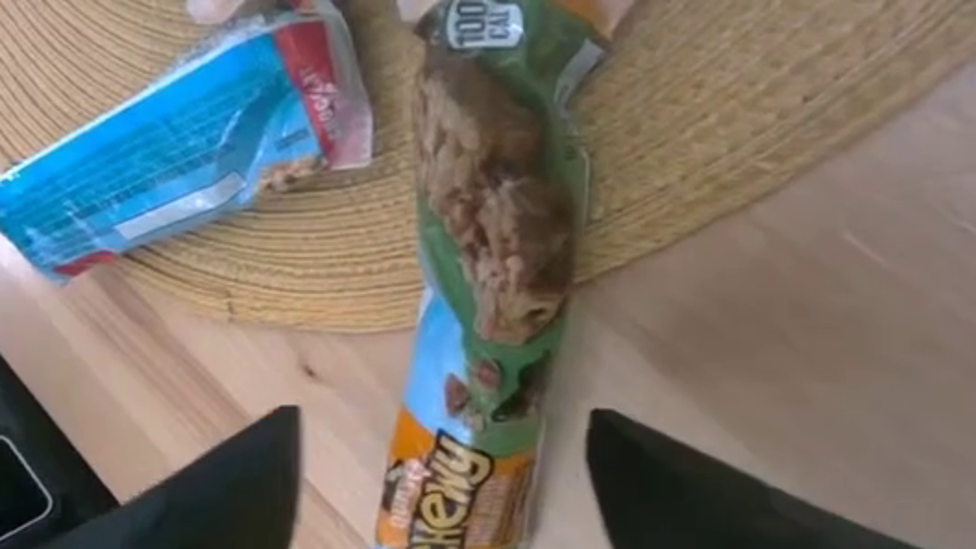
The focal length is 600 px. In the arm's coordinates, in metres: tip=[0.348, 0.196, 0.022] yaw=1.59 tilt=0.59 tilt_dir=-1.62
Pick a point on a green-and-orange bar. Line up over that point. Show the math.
Green-and-orange bar: at (485, 352)
Spot straight below the gripper: (466, 426)
Gap right in the picture ≈ 0.003 m
Gap up in the picture ≈ 0.015 m
Picture right, in the arm's axes = (cos(yaw), sin(yaw)) = (cos(1.59), sin(1.59)) = (-0.019, 1.000)
Picture up, in the arm's axes = (-sin(yaw), cos(yaw)) = (-1.000, -0.019)
Move = gap right × picture right + gap up × picture up = 0.003 × (-0.019, 1.000) + 0.015 × (-1.000, -0.019) = (-0.015, 0.003) m
Goal = tip + move = (0.348, 0.196) + (-0.015, 0.003) = (0.333, 0.199) m
Length of the move = √((-0.015)² + 0.003²) = 0.015 m
Lined up before the move (within 0.02 m)? 0.015 < 0.02, so yes
